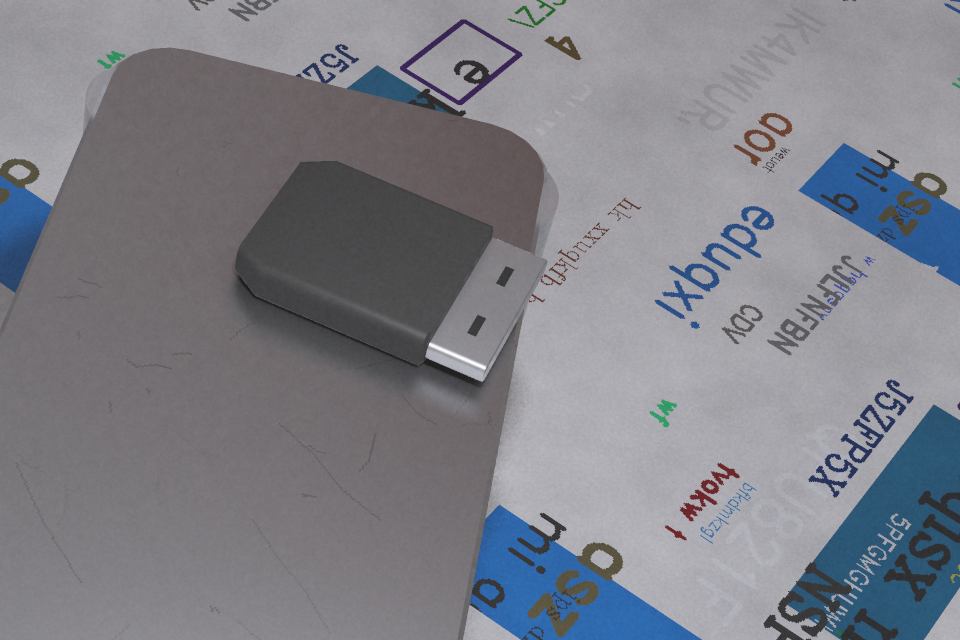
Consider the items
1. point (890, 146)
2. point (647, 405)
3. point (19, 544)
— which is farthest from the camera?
point (890, 146)

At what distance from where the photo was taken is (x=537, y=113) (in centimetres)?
72.1

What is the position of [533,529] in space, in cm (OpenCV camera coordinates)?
(1.5, 5.8, 59.9)

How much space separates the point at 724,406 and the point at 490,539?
9.3 centimetres

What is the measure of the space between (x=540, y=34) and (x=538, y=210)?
1.041ft

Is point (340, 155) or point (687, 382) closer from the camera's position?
point (340, 155)

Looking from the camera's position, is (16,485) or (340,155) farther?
(340,155)

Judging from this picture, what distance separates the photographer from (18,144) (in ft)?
2.179

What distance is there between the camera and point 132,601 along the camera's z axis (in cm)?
35.8

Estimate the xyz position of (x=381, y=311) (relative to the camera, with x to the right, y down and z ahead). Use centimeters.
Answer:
(-1.8, -0.2, 40.2)

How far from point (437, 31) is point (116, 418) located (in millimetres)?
378

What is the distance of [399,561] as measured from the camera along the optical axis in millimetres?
374

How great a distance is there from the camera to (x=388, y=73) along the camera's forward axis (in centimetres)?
72.0

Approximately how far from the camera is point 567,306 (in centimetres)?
66.2

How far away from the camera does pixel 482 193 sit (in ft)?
1.452

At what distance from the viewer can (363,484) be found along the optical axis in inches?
15.14

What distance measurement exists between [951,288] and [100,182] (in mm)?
358

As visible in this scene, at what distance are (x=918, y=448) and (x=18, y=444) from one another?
34.5cm

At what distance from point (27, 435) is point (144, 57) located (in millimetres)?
105

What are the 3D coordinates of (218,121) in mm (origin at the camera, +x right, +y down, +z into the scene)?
(-53, -40, 442)

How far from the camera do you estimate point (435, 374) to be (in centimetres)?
40.6

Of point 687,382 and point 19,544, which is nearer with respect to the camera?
point 19,544

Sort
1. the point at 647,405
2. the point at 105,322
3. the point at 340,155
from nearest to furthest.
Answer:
the point at 105,322, the point at 340,155, the point at 647,405
